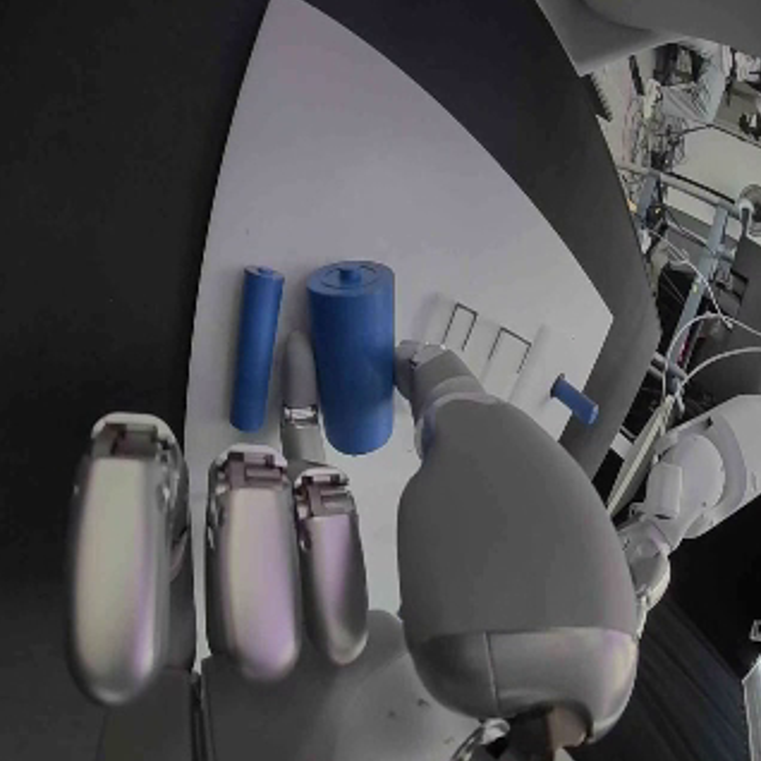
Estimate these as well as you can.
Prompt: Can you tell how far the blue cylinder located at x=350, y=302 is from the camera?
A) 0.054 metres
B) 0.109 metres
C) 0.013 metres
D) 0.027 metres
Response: B) 0.109 metres

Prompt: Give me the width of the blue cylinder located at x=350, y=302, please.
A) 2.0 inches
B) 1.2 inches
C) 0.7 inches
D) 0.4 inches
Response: B) 1.2 inches

